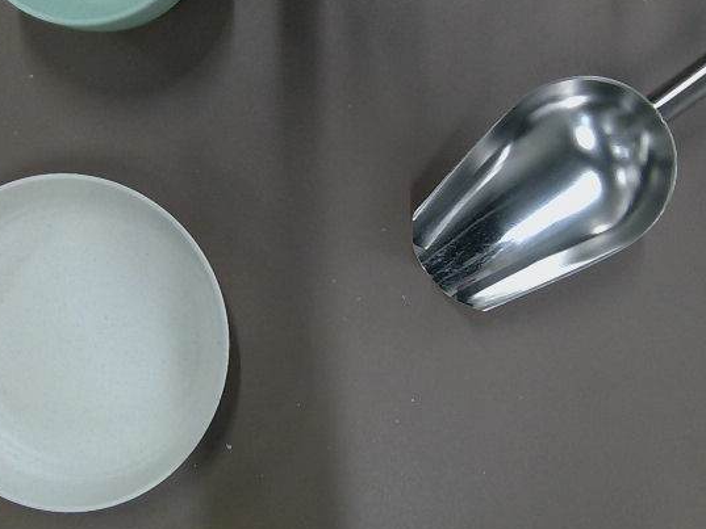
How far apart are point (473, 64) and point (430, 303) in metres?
0.144

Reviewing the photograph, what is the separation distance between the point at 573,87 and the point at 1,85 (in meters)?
0.337

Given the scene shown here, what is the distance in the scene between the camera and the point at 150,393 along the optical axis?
0.375 metres

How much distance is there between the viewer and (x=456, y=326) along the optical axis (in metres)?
0.365

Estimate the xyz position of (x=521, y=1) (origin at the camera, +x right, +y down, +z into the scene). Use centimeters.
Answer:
(9.9, -15.4, 35.3)

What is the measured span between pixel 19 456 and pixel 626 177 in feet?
1.295

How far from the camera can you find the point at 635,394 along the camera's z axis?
1.186 ft

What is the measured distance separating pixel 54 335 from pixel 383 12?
0.920 ft

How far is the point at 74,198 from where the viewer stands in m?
0.367

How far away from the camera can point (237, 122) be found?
366 millimetres

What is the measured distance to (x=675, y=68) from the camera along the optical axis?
35.1cm

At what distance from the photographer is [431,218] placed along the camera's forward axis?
1.168ft

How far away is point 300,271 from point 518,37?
18.9 cm

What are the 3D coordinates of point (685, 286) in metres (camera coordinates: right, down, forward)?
(0.197, 0.013, 0.357)

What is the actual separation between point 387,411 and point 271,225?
13.4cm

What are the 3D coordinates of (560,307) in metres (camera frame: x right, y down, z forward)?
(0.124, 0.026, 0.361)

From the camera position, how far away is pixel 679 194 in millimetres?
354

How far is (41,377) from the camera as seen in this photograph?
37.8 cm
